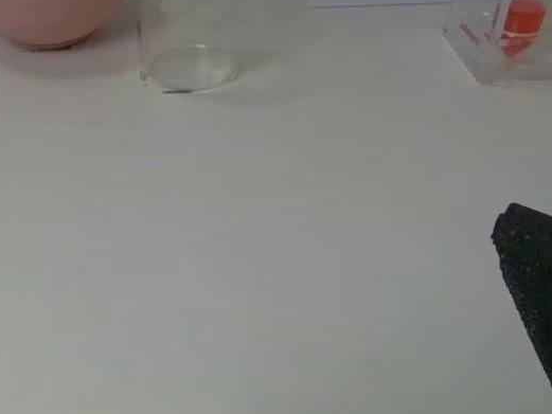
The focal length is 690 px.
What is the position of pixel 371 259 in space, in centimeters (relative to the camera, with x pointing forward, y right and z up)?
(36.6, 4.8, -2.8)

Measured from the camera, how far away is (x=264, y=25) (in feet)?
1.818

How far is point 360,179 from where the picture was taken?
16.40 inches

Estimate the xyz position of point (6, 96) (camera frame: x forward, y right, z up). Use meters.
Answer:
(0.470, -0.192, 0.079)

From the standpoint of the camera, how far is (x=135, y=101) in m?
0.470

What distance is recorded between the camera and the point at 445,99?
483mm

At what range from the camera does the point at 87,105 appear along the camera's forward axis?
46.6 centimetres

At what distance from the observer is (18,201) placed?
387 mm

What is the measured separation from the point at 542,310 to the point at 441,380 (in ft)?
0.696

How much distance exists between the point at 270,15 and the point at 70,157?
0.745ft

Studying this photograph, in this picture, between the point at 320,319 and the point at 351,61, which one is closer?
the point at 320,319

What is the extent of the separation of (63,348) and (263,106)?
22.8 centimetres

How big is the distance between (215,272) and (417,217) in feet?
0.389

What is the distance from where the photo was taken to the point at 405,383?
309 mm

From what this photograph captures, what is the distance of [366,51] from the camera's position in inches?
20.84

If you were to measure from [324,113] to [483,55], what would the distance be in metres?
0.126

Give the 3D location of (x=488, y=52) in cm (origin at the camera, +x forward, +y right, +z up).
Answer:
(50.7, 14.4, 10.6)

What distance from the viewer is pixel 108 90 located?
1.578ft

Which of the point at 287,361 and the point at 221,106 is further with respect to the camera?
the point at 221,106

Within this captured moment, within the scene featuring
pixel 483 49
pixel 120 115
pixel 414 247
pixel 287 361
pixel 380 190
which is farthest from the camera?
pixel 483 49

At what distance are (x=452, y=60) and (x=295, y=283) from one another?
0.253 metres

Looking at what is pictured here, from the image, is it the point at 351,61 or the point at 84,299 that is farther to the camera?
the point at 351,61

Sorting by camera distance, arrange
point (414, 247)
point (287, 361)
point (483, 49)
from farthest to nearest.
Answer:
1. point (483, 49)
2. point (414, 247)
3. point (287, 361)
